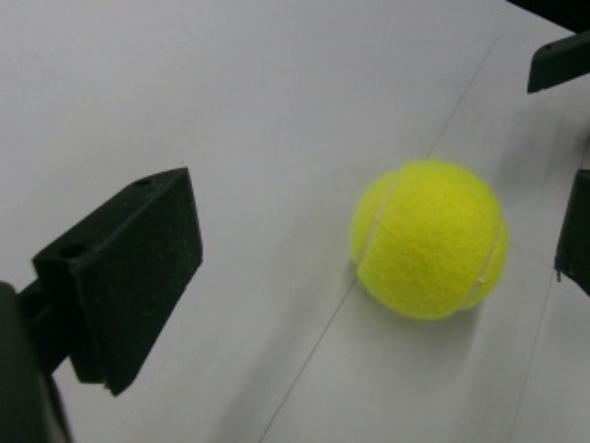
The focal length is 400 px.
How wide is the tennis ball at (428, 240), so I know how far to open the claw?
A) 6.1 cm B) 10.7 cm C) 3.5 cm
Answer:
A)
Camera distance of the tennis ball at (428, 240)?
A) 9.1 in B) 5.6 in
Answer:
B)
